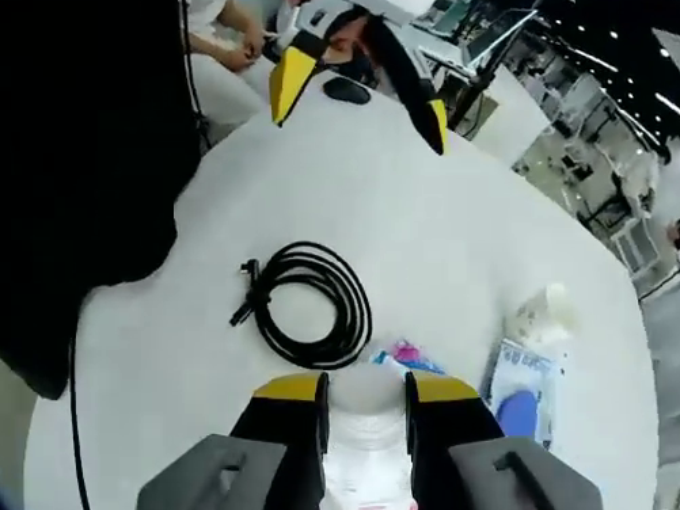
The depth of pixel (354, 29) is 201 mm.
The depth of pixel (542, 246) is 486 mm.
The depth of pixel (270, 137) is 395 mm.
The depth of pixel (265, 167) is 360 mm.
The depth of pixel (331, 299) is 290 mm.
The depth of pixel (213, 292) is 257 mm.
